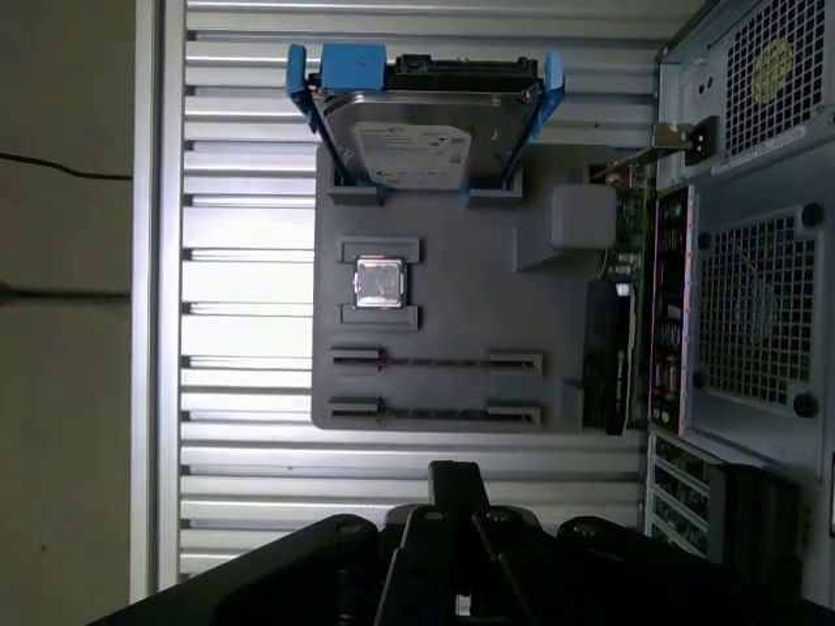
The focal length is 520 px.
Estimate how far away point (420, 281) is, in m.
0.366
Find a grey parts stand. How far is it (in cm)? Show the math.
Position in the image: (471, 346)
Edge pixels: (461, 430), (465, 197)
Span in pixels = √((465 - 461)² + (430 - 197)²) = 233 px
True span ≈ 16.4 cm
Distance from the camera = focal length × true span / span in pixels = 520 × 16.4 / 233 = 36.6 cm
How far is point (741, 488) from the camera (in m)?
0.235
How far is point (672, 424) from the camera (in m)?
0.328
